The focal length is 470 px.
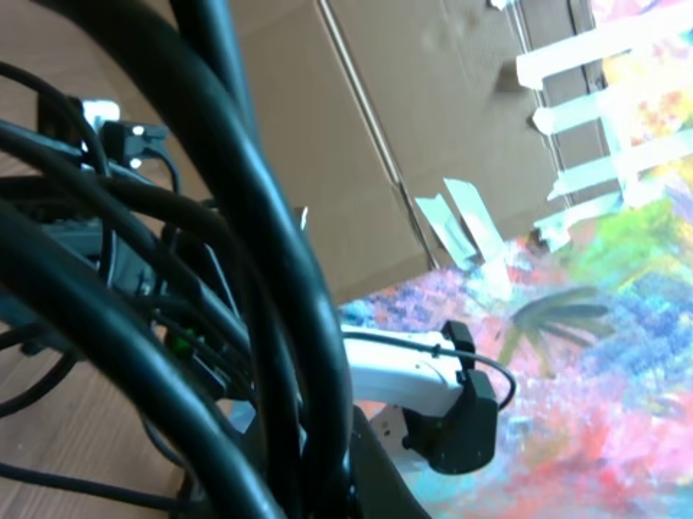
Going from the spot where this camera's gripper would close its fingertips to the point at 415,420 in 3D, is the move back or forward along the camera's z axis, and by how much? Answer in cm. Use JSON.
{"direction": "forward", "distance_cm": 35.8}

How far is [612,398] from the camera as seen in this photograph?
1.28 m

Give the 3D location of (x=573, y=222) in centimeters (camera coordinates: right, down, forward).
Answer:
(49.3, -8.0, 104.8)

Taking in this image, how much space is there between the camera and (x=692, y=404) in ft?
4.17

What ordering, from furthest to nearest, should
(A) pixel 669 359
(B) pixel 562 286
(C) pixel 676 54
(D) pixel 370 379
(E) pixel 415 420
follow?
(A) pixel 669 359 → (B) pixel 562 286 → (C) pixel 676 54 → (E) pixel 415 420 → (D) pixel 370 379

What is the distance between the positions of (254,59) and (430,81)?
0.33 metres

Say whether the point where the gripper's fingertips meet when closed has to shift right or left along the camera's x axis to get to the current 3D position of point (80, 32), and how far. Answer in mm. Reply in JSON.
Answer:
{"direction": "left", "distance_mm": 485}

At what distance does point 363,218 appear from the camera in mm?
999

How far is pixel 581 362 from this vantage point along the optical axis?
1227 mm

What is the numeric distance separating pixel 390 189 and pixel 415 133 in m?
0.12

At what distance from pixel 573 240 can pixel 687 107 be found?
32.5 centimetres

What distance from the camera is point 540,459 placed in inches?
53.94

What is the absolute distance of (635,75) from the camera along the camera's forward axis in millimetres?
919

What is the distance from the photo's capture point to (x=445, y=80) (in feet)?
2.94

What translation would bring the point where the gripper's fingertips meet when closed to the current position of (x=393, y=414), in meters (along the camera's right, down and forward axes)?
(0.053, 0.122, 0.380)

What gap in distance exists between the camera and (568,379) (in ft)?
4.11

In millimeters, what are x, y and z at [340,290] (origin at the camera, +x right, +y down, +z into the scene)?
(-16, 70, 1064)

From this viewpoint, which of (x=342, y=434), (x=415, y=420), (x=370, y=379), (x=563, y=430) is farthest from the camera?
(x=563, y=430)

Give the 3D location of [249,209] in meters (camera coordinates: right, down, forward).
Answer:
(-0.013, -0.006, 0.060)

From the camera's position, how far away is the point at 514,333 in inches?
46.46

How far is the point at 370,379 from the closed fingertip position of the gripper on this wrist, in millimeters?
317

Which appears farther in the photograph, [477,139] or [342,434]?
[477,139]

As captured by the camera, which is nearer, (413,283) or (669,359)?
(413,283)

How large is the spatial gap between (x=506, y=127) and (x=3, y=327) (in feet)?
2.91

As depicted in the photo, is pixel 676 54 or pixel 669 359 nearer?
pixel 676 54

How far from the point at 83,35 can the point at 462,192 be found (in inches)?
31.36

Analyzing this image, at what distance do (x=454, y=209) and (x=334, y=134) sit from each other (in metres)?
0.30
